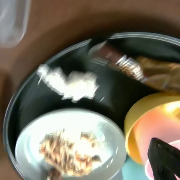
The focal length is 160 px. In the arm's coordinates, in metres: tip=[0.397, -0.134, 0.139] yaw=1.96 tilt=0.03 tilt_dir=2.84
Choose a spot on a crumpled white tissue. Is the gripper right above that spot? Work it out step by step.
Crumpled white tissue: at (71, 85)
Where the gripper would land: (70, 74)
Gap right in the picture ≈ 0.003 m
Gap up in the picture ≈ -0.010 m
Picture right, in the arm's axes = (cos(yaw), sin(yaw)) = (cos(1.96), sin(1.96)) = (-0.379, 0.925)
Picture up, in the arm's axes = (-sin(yaw), cos(yaw)) = (-0.925, -0.379)
Move = gap right * picture right + gap up * picture up = 0.003 * (-0.379, 0.925) + (-0.010) * (-0.925, -0.379) = (0.008, 0.007) m
New position = tip + move = (0.397, -0.134) + (0.008, 0.007) = (0.405, -0.127) m
Distance to move = sqrt(0.008^2 + 0.007^2) = 0.011 m
Lined up (within 0.02 m)? 0.011 < 0.02, so yes
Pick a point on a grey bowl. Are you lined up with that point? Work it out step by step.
Grey bowl: at (71, 147)
Where the gripper would land: (70, 74)
Gap right in the picture ≈ 0.004 m
Gap up in the picture ≈ -0.131 m
Picture right, in the arm's axes = (cos(yaw), sin(yaw)) = (cos(1.96), sin(1.96)) = (-0.379, 0.925)
Picture up, in the arm's axes = (-sin(yaw), cos(yaw)) = (-0.925, -0.379)
Move = gap right * picture right + gap up * picture up = 0.004 * (-0.379, 0.925) + (-0.131) * (-0.925, -0.379) = (0.120, 0.053) m
New position = tip + move = (0.397, -0.134) + (0.120, 0.053) = (0.517, -0.081) m
Distance to move = sqrt(0.120^2 + 0.053^2) = 0.131 m
Lined up (within 0.02 m)? 0.131 >= 0.02, so no
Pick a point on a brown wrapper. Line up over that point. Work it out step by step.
Brown wrapper: at (162, 72)
Where the gripper would land: (70, 74)
Gap right in the picture ≈ 0.119 m
Gap up in the picture ≈ 0.004 m
Picture right, in the arm's axes = (cos(yaw), sin(yaw)) = (cos(1.96), sin(1.96)) = (-0.379, 0.925)
Picture up, in the arm's axes = (-sin(yaw), cos(yaw)) = (-0.925, -0.379)
Move = gap right * picture right + gap up * picture up = 0.119 * (-0.379, 0.925) + 0.004 * (-0.925, -0.379) = (-0.049, 0.109) m
New position = tip + move = (0.397, -0.134) + (-0.049, 0.109) = (0.348, -0.025) m
Distance to move = sqrt((-0.049)^2 + 0.109^2) = 0.120 m
Lined up already (within 0.02 m)? 0.120 >= 0.02, so no
